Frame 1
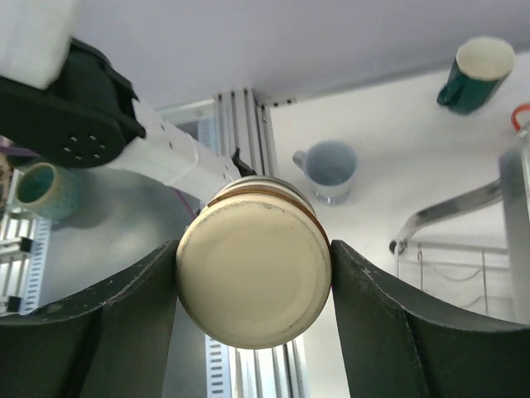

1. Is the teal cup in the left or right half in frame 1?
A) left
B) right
A)
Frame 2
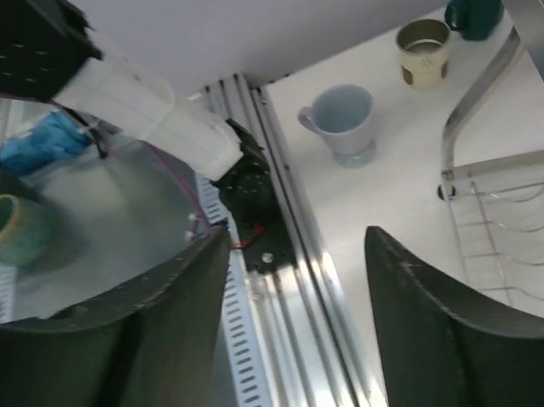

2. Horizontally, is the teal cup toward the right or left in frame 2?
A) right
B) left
B)
